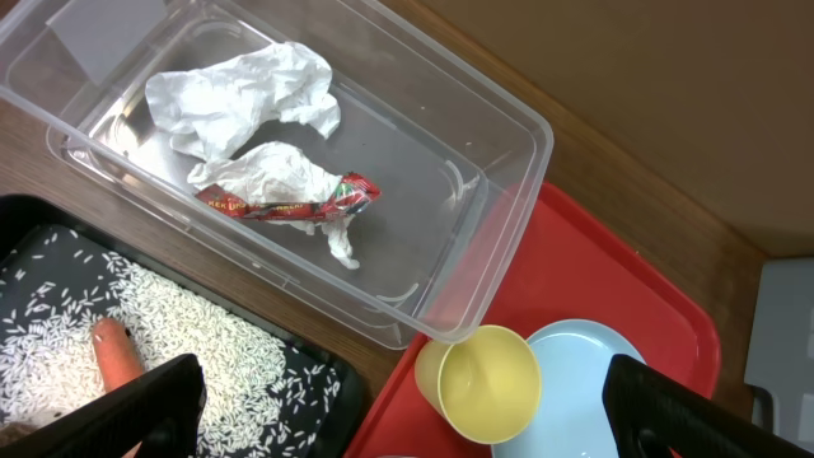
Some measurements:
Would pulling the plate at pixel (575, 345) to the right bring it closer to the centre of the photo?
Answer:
no
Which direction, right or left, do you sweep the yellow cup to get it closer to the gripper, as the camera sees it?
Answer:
left
